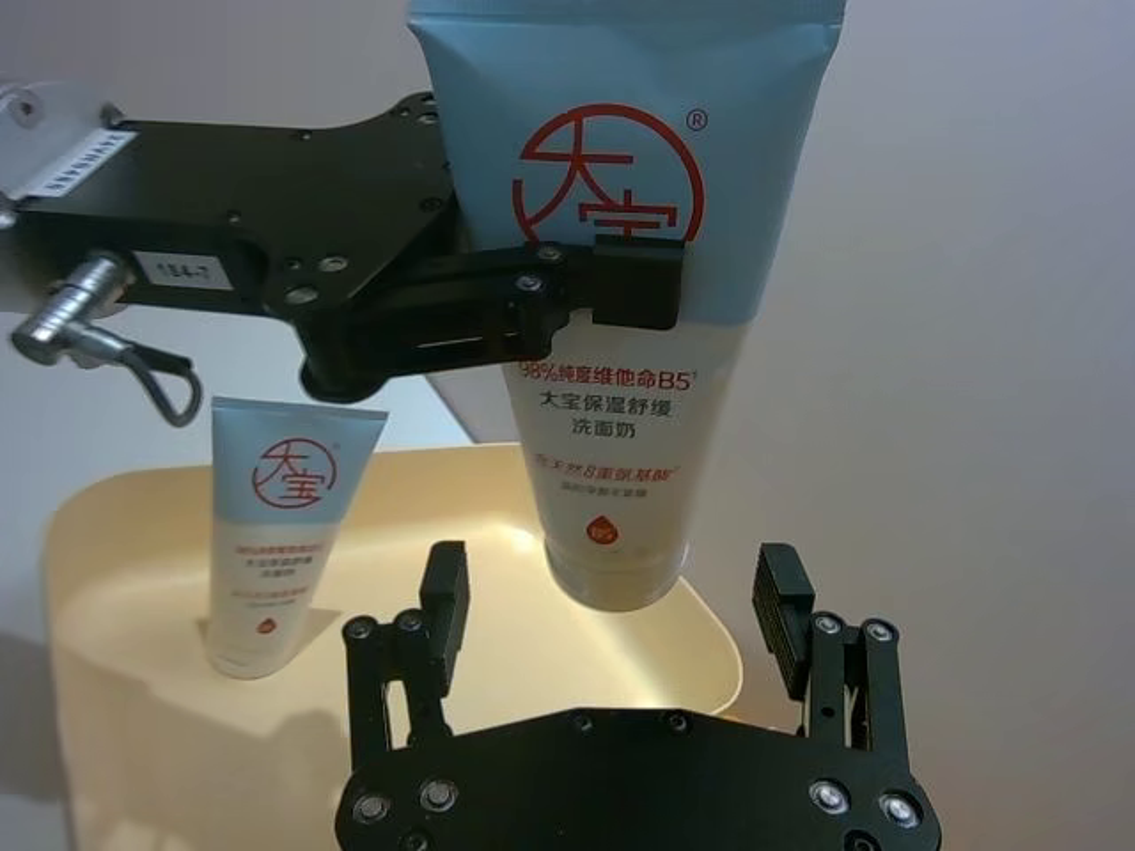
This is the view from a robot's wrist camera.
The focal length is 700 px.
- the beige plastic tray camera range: 34.1 cm
